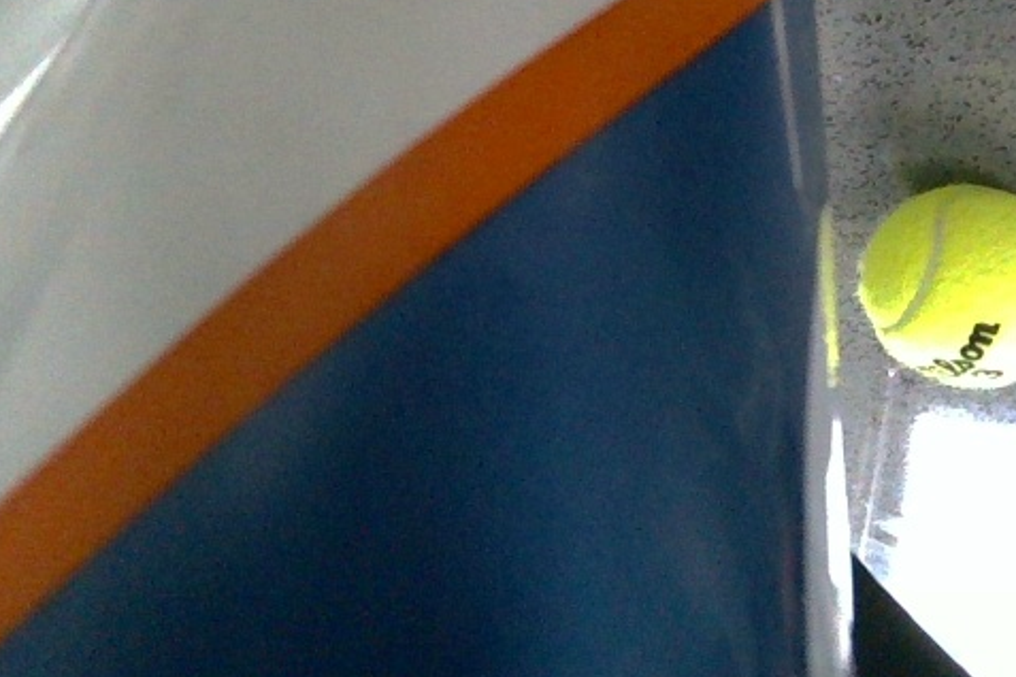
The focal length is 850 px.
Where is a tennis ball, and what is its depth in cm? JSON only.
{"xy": [974, 279], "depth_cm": 25.7}
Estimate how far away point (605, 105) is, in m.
0.083
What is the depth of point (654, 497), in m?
0.070
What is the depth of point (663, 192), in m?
0.081
